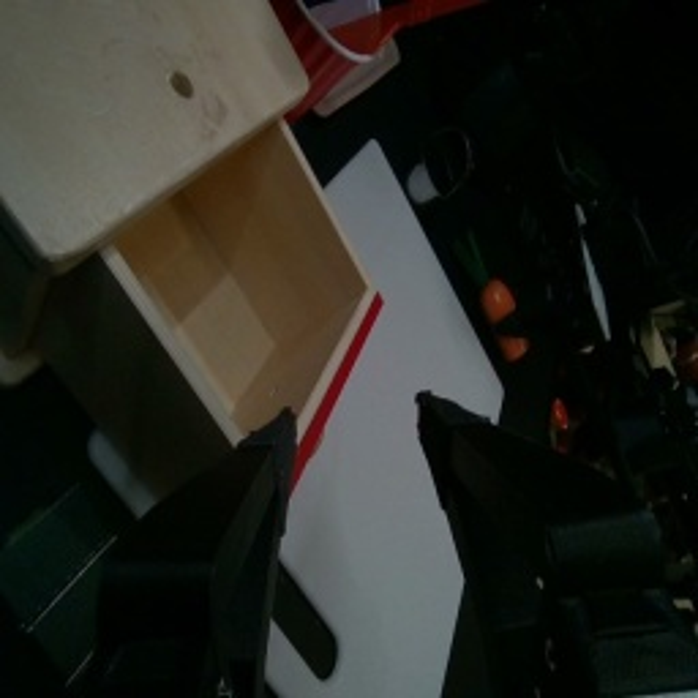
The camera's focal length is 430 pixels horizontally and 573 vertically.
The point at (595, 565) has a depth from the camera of 7 cm.
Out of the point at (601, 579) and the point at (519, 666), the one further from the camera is the point at (519, 666).
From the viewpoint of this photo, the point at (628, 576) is 7 cm away.
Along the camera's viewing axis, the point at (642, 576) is 7 cm out.
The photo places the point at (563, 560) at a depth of 7 cm.
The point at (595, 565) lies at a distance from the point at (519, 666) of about 4 cm.
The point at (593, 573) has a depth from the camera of 7 cm.
